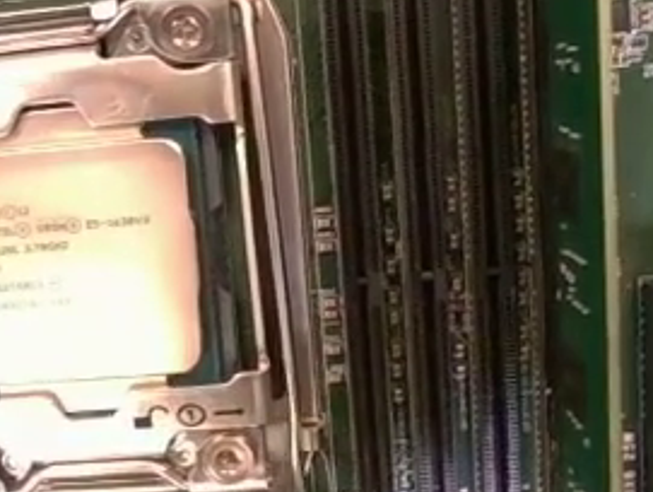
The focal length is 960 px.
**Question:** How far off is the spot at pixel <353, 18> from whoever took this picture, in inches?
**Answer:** It's roughly 5.8 in from the lens.

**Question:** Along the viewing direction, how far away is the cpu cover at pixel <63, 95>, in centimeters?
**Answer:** The camera is 14.4 cm from the cpu cover at pixel <63, 95>.

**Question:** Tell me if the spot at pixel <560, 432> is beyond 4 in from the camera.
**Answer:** yes

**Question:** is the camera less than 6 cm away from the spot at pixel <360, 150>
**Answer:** no

